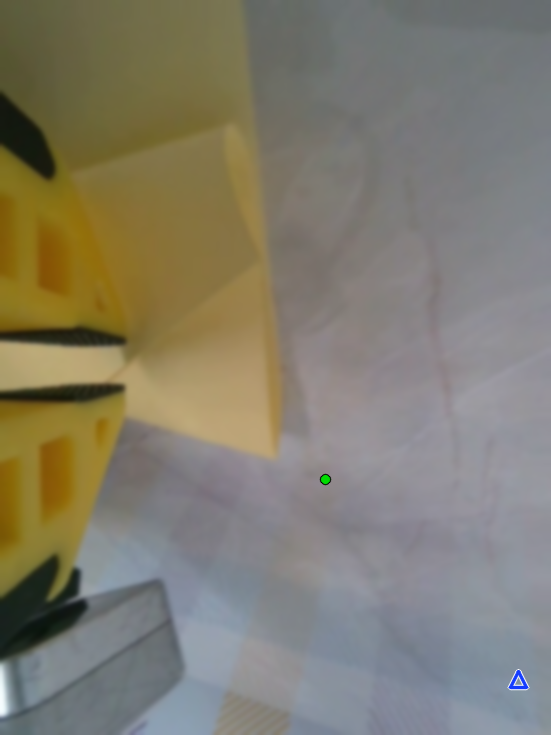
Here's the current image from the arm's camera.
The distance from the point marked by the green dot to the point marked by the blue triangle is 14.7 centimetres.
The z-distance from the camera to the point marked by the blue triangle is 18.4 centimetres.
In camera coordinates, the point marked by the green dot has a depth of 12.0 centimetres.
